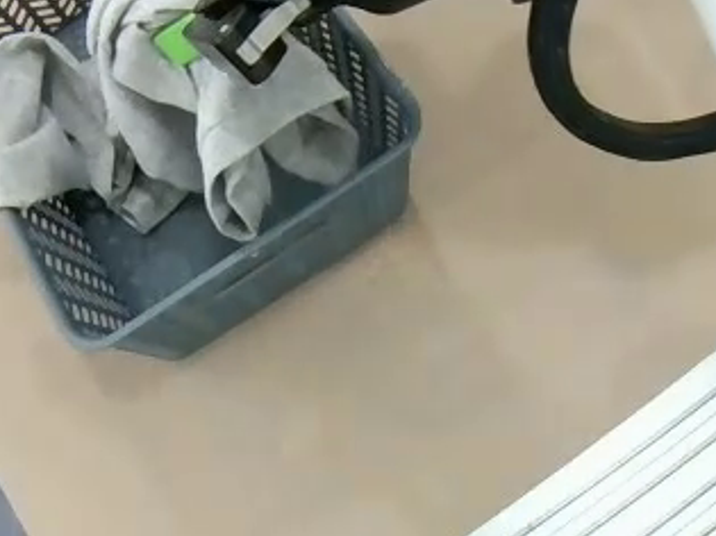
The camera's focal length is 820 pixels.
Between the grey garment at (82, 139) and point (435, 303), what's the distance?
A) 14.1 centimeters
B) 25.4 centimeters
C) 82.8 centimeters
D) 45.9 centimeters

B) 25.4 centimeters

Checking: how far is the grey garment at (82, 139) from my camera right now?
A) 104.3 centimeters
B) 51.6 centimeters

B) 51.6 centimeters

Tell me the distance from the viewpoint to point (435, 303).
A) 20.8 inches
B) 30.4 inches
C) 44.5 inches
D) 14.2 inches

A) 20.8 inches

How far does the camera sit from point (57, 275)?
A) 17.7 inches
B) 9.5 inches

A) 17.7 inches

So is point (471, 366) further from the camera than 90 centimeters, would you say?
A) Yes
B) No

B) No

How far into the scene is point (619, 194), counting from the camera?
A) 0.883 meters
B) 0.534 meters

B) 0.534 meters

